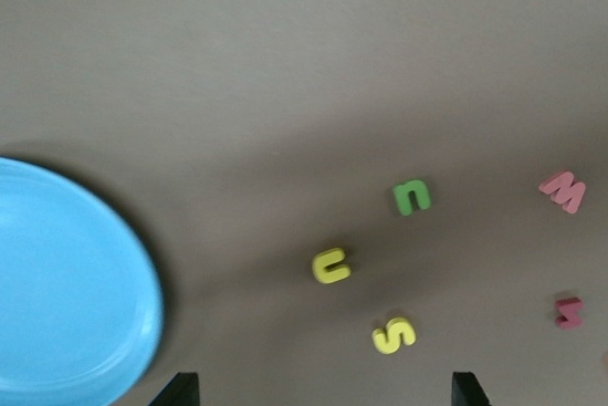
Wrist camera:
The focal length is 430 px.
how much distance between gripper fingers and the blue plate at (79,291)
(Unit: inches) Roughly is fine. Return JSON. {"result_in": 9}
